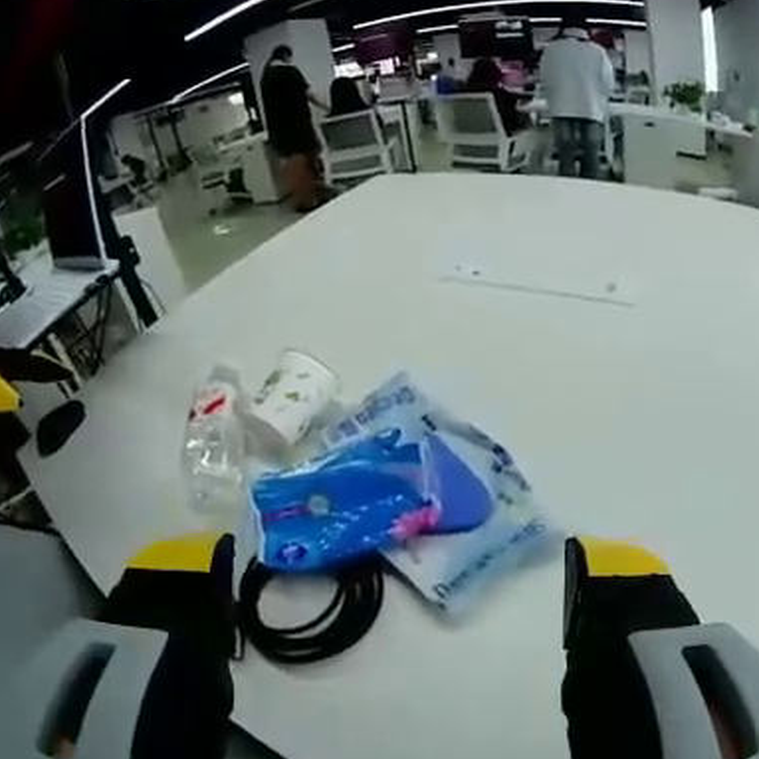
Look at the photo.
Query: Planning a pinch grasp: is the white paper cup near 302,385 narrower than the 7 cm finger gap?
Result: yes
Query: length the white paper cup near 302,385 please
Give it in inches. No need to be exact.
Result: 4 in
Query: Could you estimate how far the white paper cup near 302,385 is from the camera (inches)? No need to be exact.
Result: 15 in
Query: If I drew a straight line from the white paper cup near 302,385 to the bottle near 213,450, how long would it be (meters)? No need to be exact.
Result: 0.10 m
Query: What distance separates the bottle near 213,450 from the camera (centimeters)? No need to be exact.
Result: 34 cm
